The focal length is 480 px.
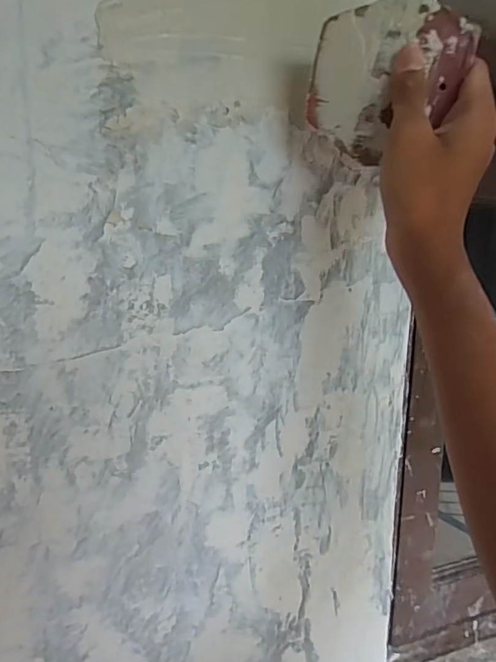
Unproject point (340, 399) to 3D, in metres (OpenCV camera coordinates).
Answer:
(0.081, 0.060, 0.422)

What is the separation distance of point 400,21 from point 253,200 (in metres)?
0.146

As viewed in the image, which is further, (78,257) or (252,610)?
(252,610)

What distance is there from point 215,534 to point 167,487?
63 mm

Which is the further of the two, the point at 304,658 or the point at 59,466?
the point at 304,658

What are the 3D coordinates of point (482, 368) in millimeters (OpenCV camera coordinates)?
(131, 21, 269)

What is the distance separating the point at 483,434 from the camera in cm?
26.9

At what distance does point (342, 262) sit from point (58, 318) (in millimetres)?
226

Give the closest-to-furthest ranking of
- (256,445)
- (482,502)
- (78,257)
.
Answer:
1. (482,502)
2. (78,257)
3. (256,445)

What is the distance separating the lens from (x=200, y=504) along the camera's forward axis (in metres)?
0.384

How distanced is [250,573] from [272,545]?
29 millimetres

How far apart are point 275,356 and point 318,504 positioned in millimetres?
145

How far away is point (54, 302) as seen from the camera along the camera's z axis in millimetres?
318

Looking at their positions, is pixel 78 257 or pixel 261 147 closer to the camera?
pixel 78 257

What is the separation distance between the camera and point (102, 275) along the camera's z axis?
32.6cm

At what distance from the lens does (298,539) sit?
0.427 metres

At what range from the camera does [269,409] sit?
396 millimetres

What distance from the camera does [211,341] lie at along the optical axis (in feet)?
1.199

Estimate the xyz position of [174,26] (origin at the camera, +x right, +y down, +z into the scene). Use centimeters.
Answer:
(-4.9, -20.3, 31.8)

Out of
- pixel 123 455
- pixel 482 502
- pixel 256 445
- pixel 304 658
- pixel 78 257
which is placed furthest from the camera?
pixel 304 658

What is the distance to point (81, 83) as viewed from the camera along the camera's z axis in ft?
0.990

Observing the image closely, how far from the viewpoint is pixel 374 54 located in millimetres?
303

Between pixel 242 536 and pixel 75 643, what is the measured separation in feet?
0.472
